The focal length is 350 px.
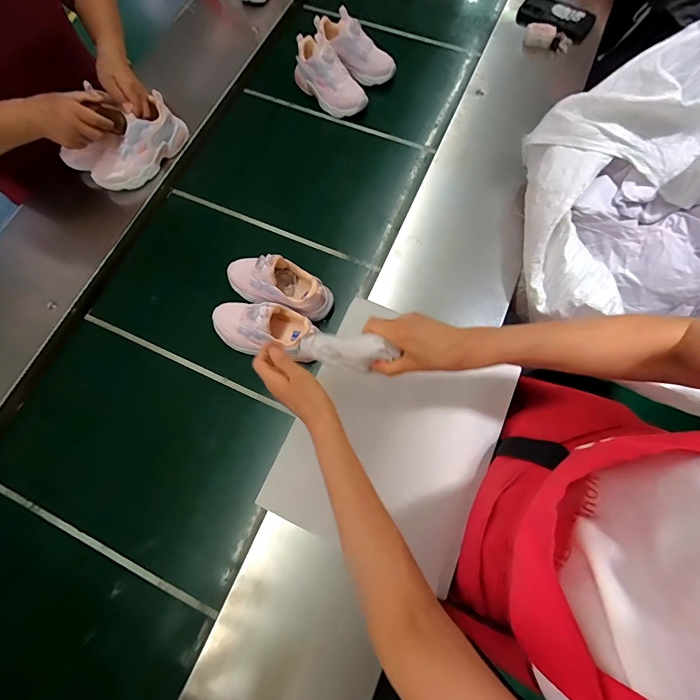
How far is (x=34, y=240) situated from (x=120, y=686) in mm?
984

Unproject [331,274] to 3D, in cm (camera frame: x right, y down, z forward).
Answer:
(-3.7, -14.6, 68.7)

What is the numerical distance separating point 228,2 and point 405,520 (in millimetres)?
1270

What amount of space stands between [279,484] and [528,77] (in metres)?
1.067

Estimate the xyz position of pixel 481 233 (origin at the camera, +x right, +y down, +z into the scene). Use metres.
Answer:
(0.252, -0.223, 0.681)

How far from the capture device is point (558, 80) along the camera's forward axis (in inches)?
33.65

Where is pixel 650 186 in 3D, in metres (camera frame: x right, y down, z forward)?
(0.467, -0.254, 0.552)

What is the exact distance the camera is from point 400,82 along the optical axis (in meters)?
0.814

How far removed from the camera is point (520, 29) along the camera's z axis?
0.794 m

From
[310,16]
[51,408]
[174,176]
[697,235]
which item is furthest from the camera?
[310,16]

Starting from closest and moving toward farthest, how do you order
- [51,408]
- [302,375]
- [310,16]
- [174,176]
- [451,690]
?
1. [451,690]
2. [302,375]
3. [51,408]
4. [174,176]
5. [310,16]

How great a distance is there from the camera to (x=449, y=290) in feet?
2.147

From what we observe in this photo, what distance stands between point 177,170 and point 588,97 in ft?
2.527

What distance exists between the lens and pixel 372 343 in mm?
421

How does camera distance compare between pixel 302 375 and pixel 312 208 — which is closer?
pixel 302 375

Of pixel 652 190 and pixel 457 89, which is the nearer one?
pixel 652 190

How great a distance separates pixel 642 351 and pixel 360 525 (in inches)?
12.91

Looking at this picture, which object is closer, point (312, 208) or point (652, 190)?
point (652, 190)

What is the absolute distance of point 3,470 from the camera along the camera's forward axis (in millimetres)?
600

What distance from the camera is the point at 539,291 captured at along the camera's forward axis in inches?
22.95

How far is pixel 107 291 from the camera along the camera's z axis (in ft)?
2.246

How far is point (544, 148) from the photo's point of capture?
0.597 m

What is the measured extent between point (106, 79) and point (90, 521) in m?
0.764
